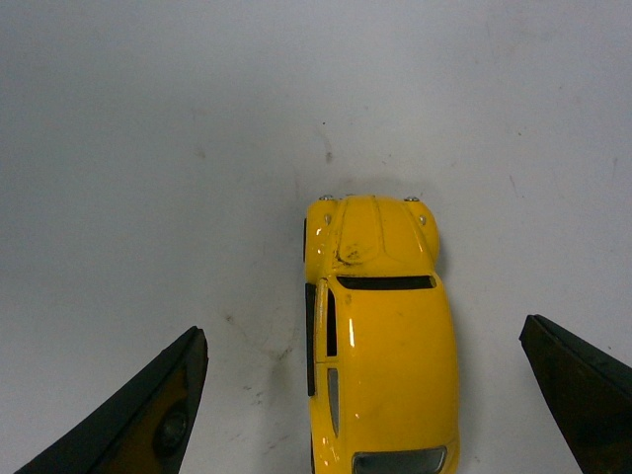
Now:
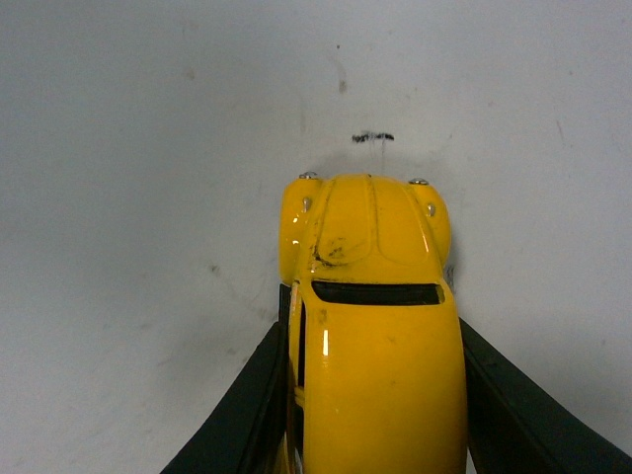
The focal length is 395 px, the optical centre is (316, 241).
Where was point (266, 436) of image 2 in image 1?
on the gripper
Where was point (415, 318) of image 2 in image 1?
moved
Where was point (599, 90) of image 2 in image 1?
[544, 148]
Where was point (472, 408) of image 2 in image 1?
on the gripper
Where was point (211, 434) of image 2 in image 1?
on the gripper
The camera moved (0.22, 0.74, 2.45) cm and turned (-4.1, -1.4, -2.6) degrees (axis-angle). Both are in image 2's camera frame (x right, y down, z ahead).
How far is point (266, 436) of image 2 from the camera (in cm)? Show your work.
Match in image 1: it moves with the camera, so can't triangulate
Depth by eye ~ 7.3 cm
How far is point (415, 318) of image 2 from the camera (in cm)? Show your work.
Match in image 1: it moved, so can't triangulate
Depth by eye ~ 8.2 cm
